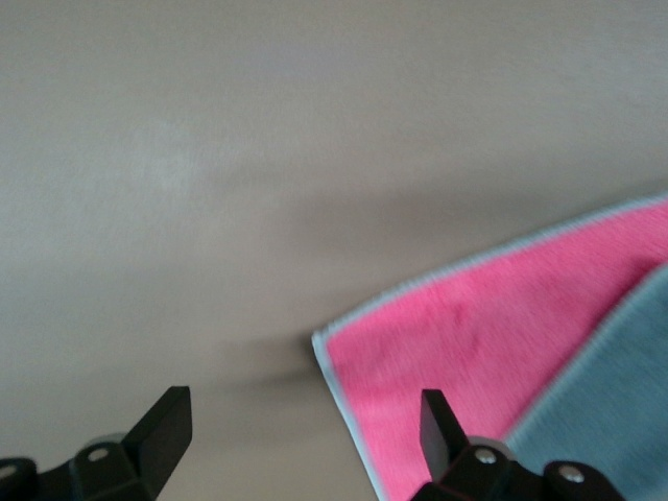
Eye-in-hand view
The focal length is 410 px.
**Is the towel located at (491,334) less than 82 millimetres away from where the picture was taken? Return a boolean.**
False

